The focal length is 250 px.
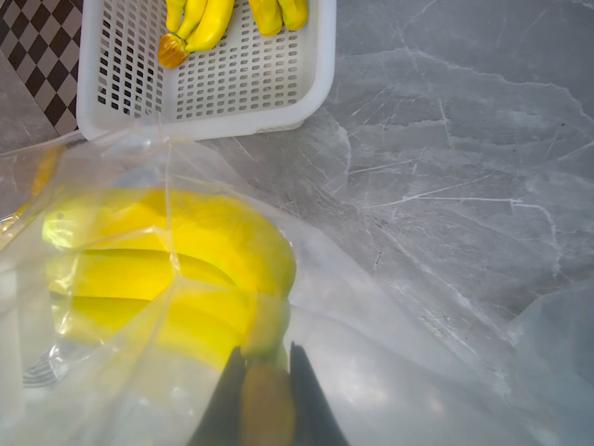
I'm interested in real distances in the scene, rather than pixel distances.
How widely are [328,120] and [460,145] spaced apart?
0.14 meters

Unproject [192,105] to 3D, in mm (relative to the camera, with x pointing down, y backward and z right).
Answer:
(-151, -327, -144)

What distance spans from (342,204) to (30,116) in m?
0.57

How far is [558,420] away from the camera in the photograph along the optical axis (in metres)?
0.25

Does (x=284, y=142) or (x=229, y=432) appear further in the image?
(x=284, y=142)

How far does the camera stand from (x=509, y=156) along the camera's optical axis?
0.869ft

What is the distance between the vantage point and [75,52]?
335 mm

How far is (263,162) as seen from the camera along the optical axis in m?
0.31

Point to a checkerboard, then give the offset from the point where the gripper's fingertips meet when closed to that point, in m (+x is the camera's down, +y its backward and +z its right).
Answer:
(31, 58), offset (-0.299, -0.258, -0.422)

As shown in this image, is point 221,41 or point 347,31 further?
point 221,41

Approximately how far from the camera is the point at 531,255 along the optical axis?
0.844 feet

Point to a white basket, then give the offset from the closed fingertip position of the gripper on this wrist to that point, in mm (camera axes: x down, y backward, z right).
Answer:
[189, 131], offset (-125, -117, -86)

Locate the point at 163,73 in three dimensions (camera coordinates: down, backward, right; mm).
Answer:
(-194, -324, -186)

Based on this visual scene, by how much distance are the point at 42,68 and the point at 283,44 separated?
0.39 m

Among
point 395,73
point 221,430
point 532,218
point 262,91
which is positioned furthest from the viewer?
point 262,91

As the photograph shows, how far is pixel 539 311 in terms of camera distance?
25.4 centimetres

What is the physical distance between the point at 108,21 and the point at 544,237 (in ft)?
1.62

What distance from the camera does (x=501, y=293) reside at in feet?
0.85

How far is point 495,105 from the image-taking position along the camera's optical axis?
27.0cm
